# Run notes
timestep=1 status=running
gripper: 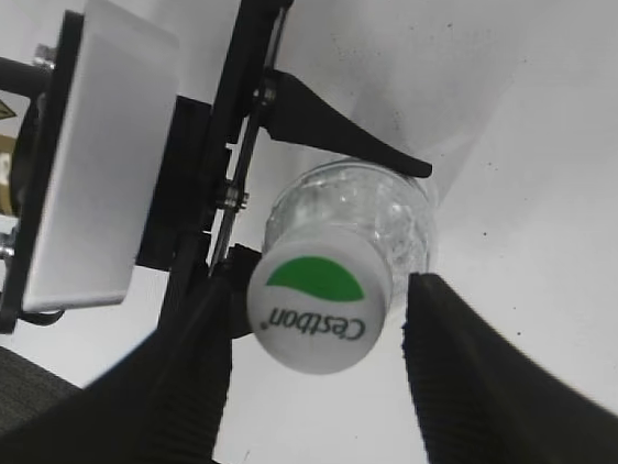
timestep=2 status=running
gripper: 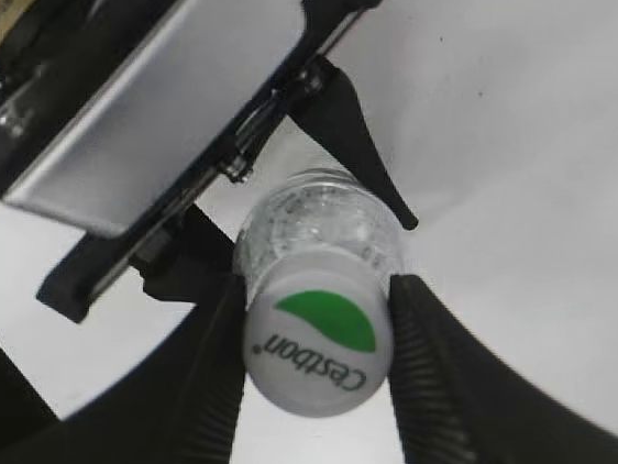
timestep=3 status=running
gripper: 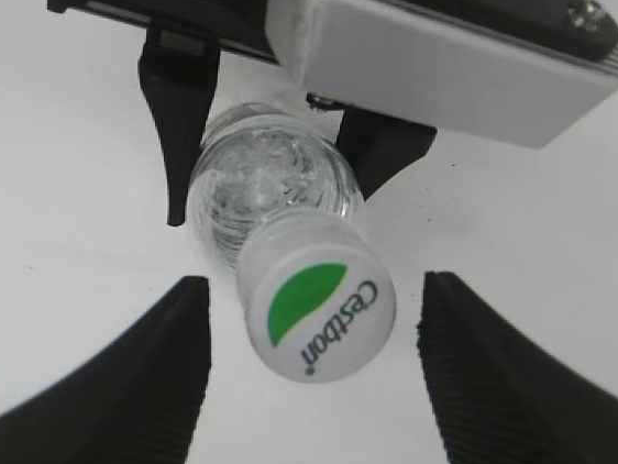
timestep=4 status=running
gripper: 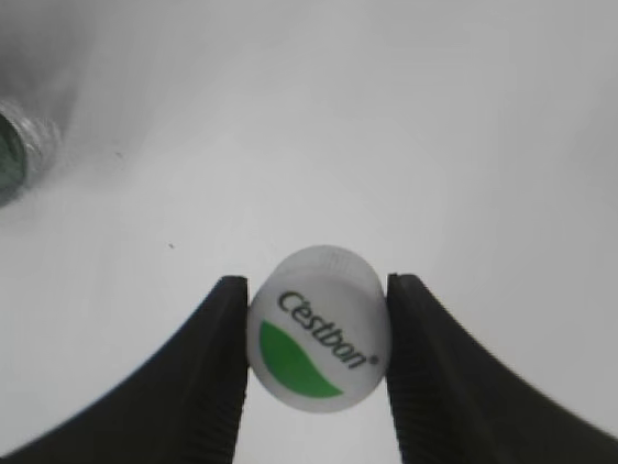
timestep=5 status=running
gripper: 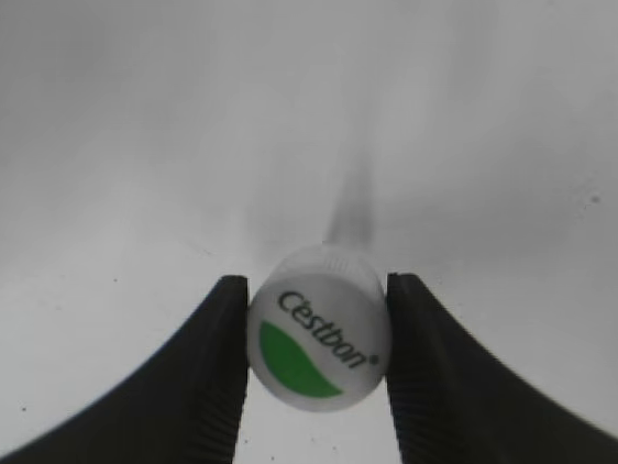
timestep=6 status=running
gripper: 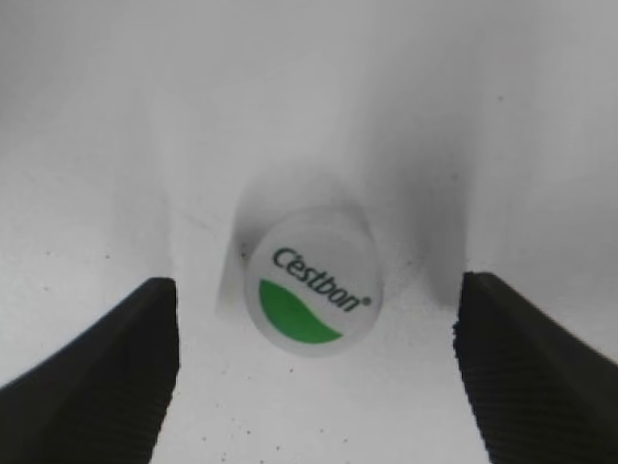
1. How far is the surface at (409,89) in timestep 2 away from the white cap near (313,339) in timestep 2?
18.6 centimetres
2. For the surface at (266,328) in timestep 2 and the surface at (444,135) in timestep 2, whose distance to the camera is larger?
the surface at (444,135) in timestep 2
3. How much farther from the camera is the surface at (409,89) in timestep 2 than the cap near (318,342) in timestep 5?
15.8 centimetres
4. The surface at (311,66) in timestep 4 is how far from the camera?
27.0 centimetres
